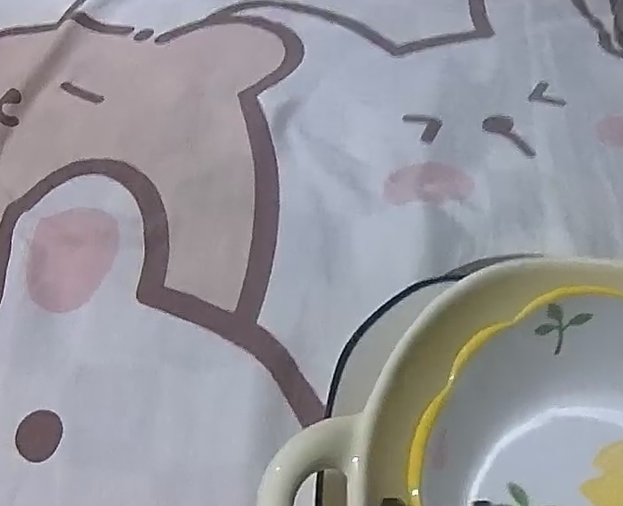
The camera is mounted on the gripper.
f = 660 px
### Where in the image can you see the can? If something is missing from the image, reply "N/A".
N/A

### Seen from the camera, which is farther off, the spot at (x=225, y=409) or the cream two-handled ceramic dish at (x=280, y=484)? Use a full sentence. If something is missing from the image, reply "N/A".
Ranking the spot at (x=225, y=409) and the cream two-handled ceramic dish at (x=280, y=484) by depth, the farther comes out as the spot at (x=225, y=409).

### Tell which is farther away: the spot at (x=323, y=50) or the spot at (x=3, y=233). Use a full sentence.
Between the spot at (x=323, y=50) and the spot at (x=3, y=233), the more distant from the lens is the spot at (x=323, y=50).

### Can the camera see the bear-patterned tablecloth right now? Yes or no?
Yes.

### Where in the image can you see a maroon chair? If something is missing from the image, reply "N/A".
N/A

